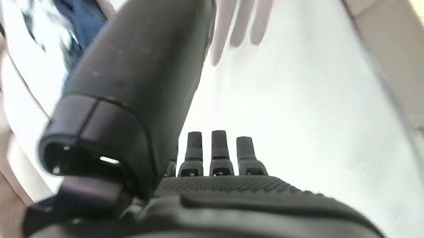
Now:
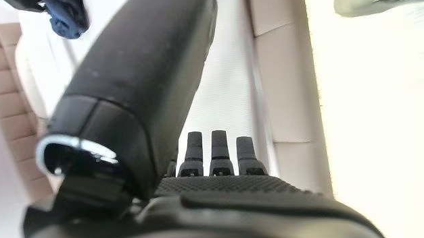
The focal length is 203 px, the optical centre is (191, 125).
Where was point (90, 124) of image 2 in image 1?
on the gripper
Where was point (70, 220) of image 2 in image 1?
on the gripper
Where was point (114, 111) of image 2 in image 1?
on the gripper
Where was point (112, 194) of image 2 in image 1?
on the gripper
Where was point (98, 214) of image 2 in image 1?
on the gripper
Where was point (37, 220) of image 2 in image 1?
on the gripper
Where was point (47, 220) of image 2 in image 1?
on the gripper
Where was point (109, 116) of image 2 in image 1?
on the gripper
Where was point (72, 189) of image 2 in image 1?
on the gripper
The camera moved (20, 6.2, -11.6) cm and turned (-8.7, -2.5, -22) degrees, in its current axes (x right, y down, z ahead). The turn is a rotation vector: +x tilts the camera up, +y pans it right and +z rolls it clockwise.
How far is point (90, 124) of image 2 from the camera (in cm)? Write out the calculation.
In image 1: it moves with the camera, so can't triangulate
Depth by eye ≈ 5.0 cm
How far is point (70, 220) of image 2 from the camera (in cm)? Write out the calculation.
In image 1: it moves with the camera, so can't triangulate
Depth by eye ≈ 5.3 cm
